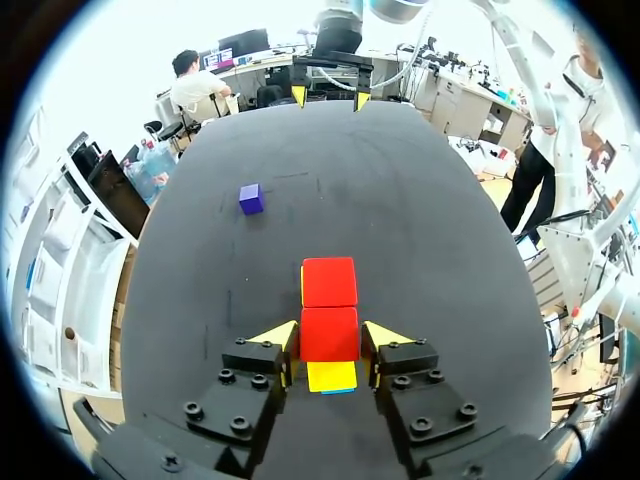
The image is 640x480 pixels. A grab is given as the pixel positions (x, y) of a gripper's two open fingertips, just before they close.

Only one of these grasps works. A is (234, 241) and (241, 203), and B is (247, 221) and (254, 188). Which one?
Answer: B

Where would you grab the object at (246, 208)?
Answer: [[238, 205], [270, 201]]

